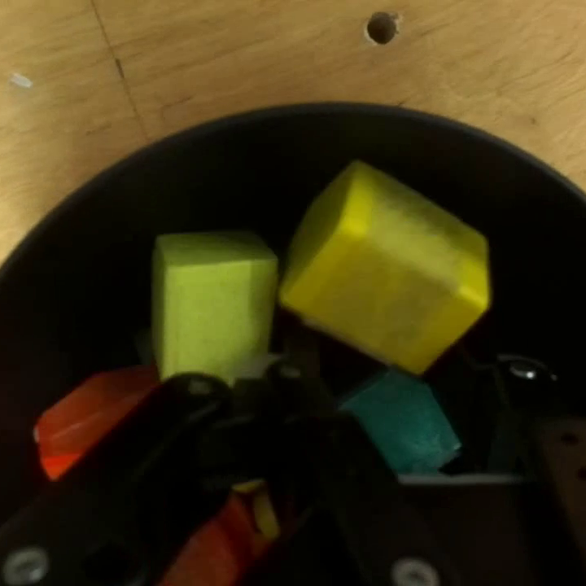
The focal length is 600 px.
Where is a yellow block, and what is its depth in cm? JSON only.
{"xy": [390, 264], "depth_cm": 13.4}
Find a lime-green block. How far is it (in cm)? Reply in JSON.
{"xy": [216, 305], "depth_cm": 14.6}
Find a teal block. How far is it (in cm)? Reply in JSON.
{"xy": [401, 422], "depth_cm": 16.0}
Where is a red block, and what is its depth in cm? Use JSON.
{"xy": [97, 415], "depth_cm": 15.1}
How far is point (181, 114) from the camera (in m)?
0.18
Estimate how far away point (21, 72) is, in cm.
17.5
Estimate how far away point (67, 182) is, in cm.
17.8
